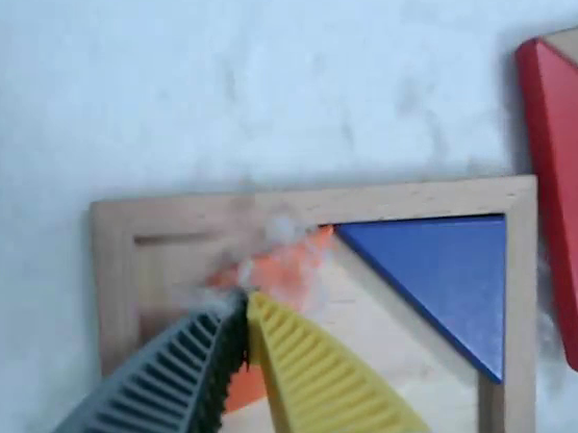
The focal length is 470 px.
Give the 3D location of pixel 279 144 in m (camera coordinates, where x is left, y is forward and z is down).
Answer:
(0.003, 0.129, -0.020)

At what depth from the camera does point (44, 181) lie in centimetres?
12.0

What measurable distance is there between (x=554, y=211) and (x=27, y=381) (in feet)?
0.496

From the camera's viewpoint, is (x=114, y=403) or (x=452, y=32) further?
(x=452, y=32)

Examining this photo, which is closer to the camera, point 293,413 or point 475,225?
point 293,413

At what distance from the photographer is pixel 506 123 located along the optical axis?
0.138 metres

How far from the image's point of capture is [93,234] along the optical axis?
0.121 meters

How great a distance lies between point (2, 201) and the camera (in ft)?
0.390

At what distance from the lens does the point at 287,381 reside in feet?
0.306

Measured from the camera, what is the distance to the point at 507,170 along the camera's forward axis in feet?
0.456

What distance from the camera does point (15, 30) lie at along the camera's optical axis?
0.385 ft

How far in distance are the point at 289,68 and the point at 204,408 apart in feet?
0.287

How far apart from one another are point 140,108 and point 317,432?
0.089 metres

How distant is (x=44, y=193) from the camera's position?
120mm

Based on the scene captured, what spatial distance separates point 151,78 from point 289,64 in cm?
3.7

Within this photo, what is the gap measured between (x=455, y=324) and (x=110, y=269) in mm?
95

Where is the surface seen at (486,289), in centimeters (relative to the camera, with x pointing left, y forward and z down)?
(-5.5, 13.3, 2.0)

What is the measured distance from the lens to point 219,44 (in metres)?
0.125

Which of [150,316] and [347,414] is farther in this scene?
[150,316]

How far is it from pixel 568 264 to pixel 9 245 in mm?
152

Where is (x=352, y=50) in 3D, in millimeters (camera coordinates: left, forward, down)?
(-17, 130, -45)
